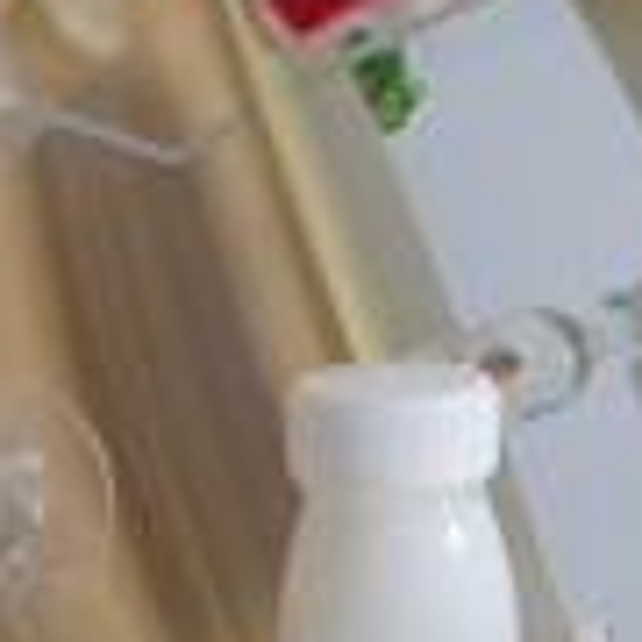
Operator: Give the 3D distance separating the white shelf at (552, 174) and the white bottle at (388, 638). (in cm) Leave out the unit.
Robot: 205.9
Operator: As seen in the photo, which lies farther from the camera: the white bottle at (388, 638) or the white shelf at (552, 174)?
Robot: white shelf
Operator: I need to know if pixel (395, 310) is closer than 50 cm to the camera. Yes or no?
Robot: yes
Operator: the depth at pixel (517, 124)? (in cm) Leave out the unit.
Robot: 197.6
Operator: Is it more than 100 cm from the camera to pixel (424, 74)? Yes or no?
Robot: yes
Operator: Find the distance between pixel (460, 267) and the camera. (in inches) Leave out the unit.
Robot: 80.8
